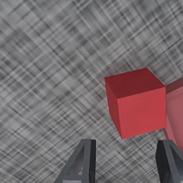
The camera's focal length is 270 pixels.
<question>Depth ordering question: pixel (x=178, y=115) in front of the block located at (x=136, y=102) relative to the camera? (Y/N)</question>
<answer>N.</answer>
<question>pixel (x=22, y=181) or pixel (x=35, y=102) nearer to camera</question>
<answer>pixel (x=35, y=102)</answer>
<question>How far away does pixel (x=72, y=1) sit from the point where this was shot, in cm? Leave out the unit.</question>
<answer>21.7</answer>
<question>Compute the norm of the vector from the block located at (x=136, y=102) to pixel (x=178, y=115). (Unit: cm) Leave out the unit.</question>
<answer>9.2</answer>
